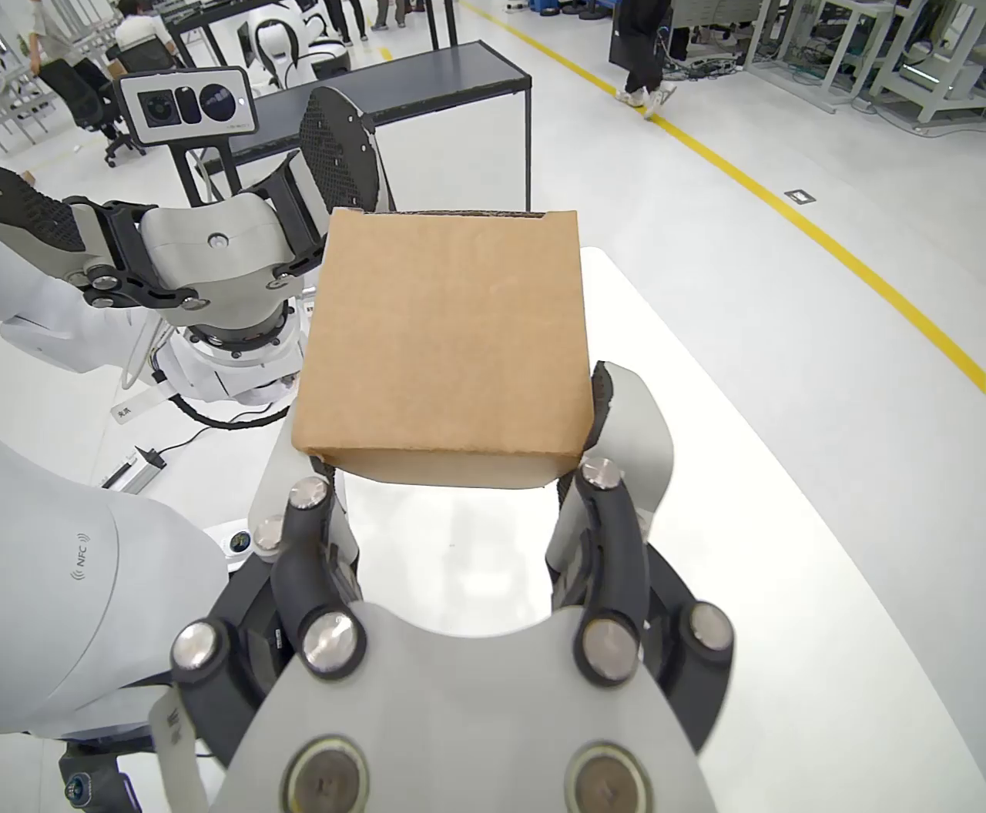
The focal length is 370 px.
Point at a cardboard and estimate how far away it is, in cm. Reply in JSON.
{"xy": [447, 368], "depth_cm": 10.3}
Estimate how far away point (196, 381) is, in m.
0.258
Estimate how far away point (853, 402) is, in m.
1.258
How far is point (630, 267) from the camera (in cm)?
177.4
